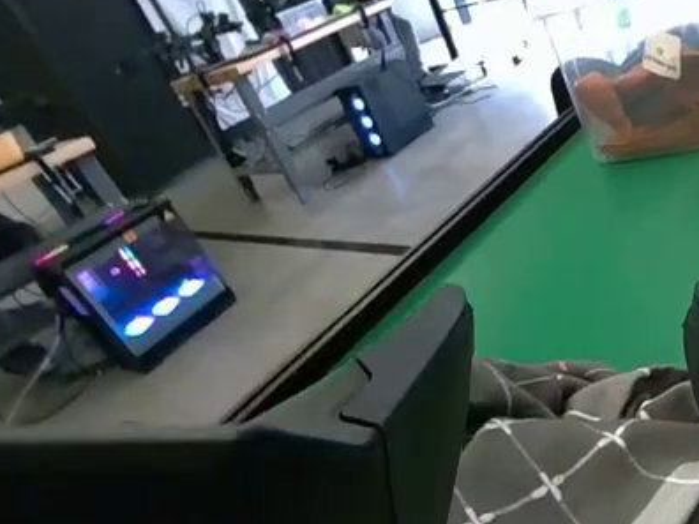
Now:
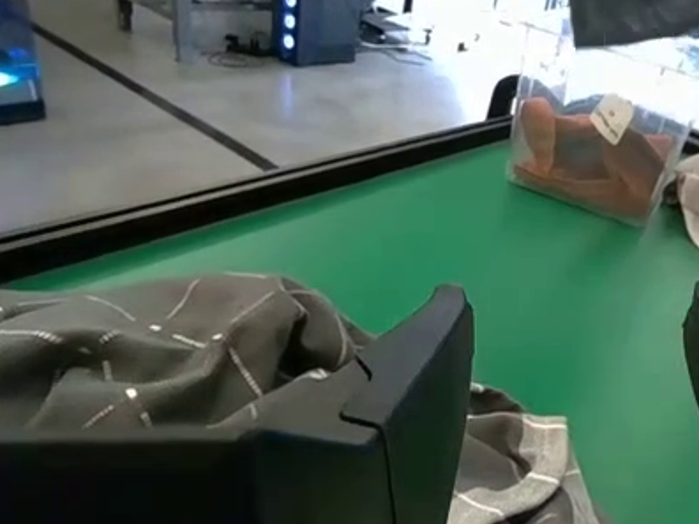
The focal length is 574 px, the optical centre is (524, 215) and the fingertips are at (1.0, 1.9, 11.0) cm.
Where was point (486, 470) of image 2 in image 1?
[683, 444]
